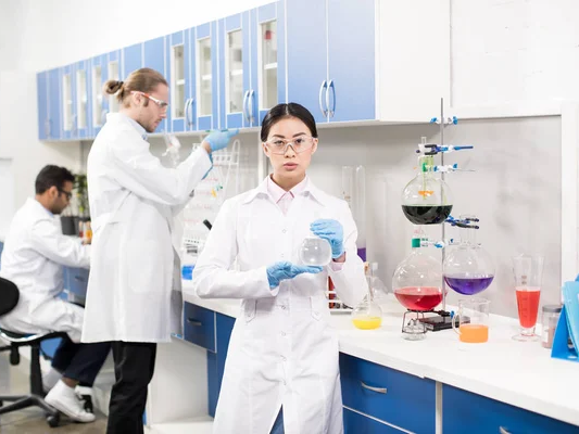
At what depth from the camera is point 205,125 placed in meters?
3.57

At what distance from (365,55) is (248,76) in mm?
736

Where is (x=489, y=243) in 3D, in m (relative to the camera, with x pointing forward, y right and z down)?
(2.71, 0.69, 0.09)

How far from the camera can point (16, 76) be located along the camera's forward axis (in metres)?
5.67

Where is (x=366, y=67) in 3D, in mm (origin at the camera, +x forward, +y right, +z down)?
(2623, 259, -501)

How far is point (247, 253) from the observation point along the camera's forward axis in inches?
91.7

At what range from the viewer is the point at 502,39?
2641 mm

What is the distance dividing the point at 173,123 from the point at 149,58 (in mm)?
414

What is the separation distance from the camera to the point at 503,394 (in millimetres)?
1857

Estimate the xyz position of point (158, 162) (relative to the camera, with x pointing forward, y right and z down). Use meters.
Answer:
(3.06, -0.52, -0.22)

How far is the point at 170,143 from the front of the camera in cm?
422

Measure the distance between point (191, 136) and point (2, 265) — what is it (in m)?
1.23

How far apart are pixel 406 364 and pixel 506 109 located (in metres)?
0.97

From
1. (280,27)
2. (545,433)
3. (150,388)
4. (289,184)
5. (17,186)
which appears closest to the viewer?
(545,433)

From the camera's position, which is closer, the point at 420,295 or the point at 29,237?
the point at 420,295

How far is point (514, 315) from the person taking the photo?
2.65 meters

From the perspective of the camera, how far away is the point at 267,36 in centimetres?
314

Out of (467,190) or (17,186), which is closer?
(467,190)

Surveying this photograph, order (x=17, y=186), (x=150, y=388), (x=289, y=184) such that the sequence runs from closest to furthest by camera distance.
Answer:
(x=289, y=184) → (x=150, y=388) → (x=17, y=186)

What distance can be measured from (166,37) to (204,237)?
101 centimetres

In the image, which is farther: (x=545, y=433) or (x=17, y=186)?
(x=17, y=186)

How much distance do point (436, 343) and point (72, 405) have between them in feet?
7.70

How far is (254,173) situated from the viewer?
3874mm
